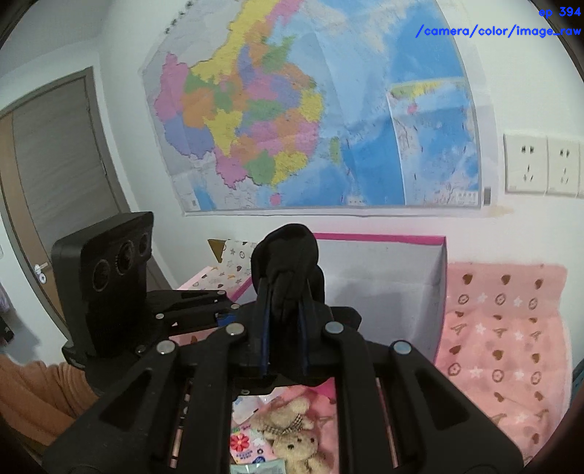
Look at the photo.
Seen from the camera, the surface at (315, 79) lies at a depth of thirty-one centimetres.
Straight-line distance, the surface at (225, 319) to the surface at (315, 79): thirty-six centimetres.
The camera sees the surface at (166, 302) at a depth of sixteen centimetres.
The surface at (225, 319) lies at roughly fifteen centimetres from the camera.
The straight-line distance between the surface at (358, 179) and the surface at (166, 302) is thirty-three centimetres.
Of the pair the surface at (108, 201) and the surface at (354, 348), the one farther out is the surface at (108, 201).
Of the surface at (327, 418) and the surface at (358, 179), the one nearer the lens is the surface at (327, 418).
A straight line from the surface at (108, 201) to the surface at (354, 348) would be one hundred sixty centimetres long.
